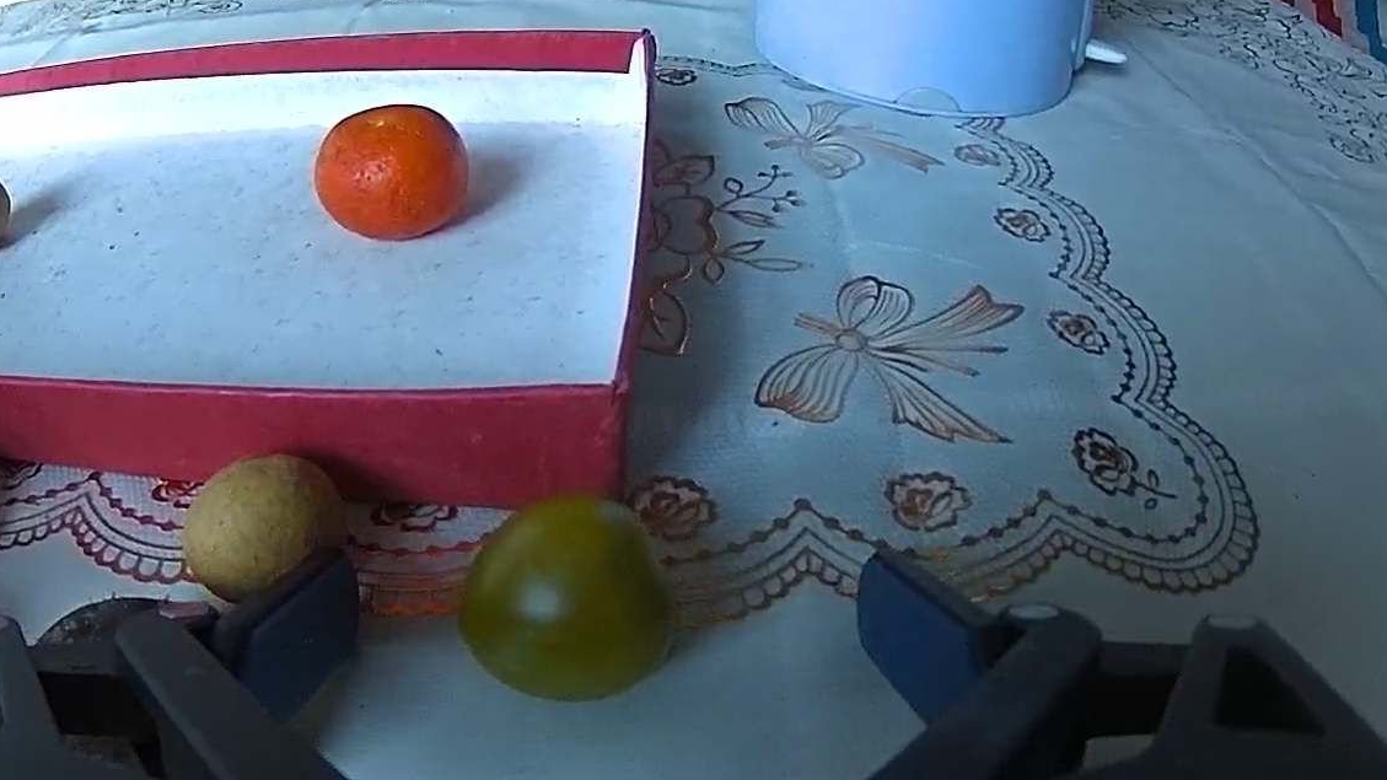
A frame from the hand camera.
State whether the dark green round fruit at (568,597) lies to the right or left of the yellow-tan fruit at (263,523) as seen in the image.

right

Is the dark green round fruit at (568,597) more than 7 cm in width? Write 1 for yes and 0 for no.

0

